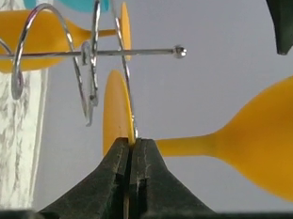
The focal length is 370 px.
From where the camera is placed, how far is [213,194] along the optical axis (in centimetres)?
77.9

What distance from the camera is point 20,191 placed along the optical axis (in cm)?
71.9

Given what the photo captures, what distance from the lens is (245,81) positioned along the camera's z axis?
0.864 meters

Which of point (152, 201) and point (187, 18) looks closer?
point (152, 201)

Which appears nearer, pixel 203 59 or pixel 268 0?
pixel 268 0

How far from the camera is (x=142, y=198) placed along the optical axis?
0.086 m

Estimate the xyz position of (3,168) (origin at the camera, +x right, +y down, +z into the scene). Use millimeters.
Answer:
(-248, 103, 651)

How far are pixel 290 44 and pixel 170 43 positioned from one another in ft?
1.955

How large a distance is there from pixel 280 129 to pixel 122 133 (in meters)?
0.077

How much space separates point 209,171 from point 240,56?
0.293 metres

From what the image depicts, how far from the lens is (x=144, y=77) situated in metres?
0.890

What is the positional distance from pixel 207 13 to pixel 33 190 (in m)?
0.593

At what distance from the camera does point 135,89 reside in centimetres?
88.1

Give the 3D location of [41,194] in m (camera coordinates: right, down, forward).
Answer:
(-0.226, 0.183, 0.808)

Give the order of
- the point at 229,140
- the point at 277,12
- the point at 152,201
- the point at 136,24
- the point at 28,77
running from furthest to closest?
the point at 136,24, the point at 28,77, the point at 277,12, the point at 229,140, the point at 152,201

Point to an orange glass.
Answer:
(27, 36)

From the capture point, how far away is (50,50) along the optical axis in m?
0.454

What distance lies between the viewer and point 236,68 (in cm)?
87.7
